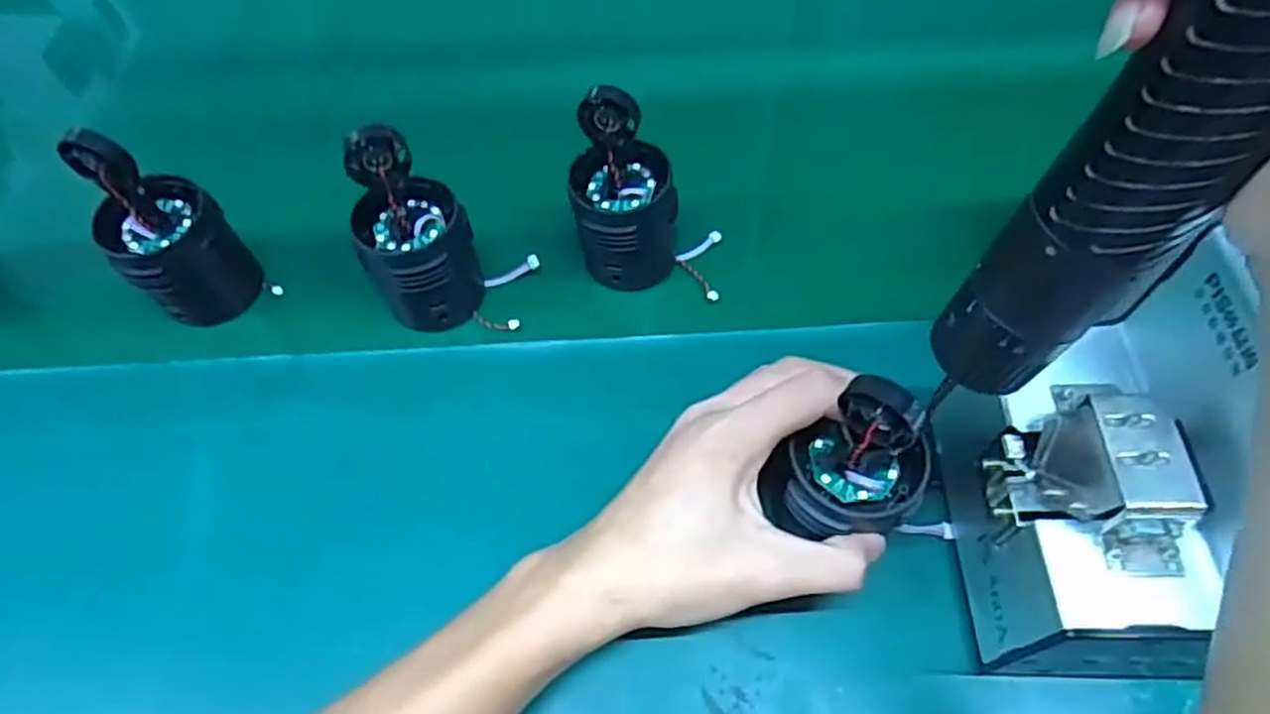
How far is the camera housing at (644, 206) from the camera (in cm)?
38.7
